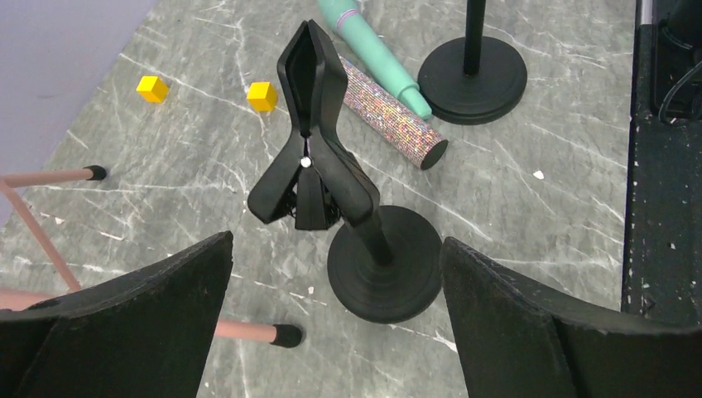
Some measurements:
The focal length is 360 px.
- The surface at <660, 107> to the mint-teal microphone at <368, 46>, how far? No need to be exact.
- 30 centimeters
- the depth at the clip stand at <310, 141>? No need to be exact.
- 13 centimeters
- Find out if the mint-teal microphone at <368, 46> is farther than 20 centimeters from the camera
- yes
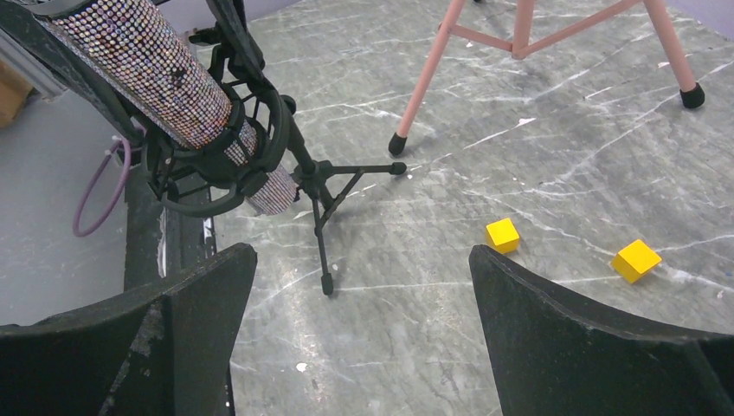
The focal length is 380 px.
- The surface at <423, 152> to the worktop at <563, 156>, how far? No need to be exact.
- 16 centimeters
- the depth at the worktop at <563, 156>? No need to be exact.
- 43 centimeters
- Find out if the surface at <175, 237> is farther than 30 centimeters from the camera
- yes
